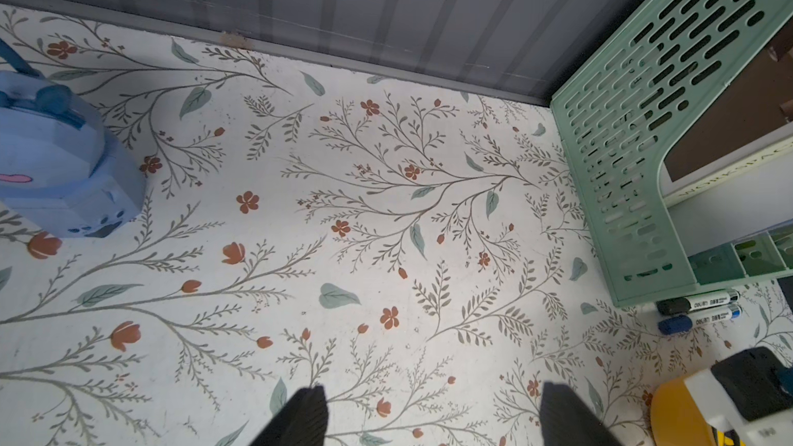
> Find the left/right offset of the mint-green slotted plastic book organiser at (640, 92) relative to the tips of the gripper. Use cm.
Probably 21.1 centimeters right.
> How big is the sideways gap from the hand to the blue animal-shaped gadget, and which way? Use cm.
Close to 18.1 centimeters left.
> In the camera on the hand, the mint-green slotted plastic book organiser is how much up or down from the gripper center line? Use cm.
Estimate: 2.8 centimeters up.
